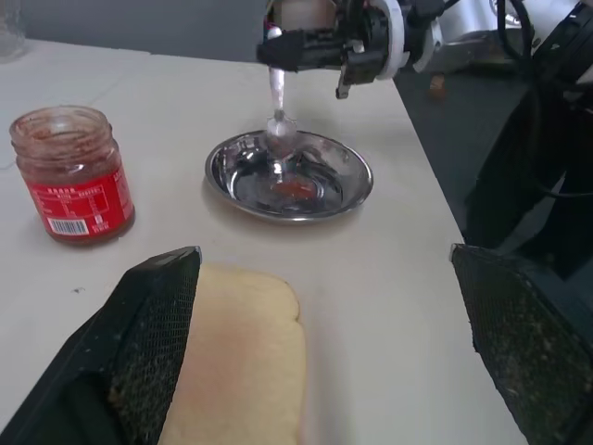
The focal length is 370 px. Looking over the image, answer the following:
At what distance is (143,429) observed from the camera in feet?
0.21

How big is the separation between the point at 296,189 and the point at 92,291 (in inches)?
6.73

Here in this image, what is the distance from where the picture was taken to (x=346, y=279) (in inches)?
9.67

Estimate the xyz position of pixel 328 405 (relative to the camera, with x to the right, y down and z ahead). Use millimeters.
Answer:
(16, 89, 181)

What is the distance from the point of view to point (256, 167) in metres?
0.33

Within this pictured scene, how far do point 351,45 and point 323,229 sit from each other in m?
0.14

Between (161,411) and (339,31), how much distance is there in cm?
28.3

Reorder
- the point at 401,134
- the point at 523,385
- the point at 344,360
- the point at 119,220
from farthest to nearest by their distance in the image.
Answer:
the point at 401,134, the point at 119,220, the point at 344,360, the point at 523,385

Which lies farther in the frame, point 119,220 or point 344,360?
point 119,220

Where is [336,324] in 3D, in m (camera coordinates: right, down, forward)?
(0.024, 0.058, 0.217)

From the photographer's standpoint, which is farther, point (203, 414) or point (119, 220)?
point (119, 220)

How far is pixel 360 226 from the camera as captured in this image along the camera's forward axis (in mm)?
290

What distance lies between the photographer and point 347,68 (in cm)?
28.2

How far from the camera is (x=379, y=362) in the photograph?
0.656ft

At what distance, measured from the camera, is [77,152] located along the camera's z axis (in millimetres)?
211

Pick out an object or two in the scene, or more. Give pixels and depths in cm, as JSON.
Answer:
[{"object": "round steel dish", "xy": [289, 176], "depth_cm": 32.7}]

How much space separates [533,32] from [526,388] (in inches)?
11.64

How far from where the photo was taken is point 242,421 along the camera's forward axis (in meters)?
0.16
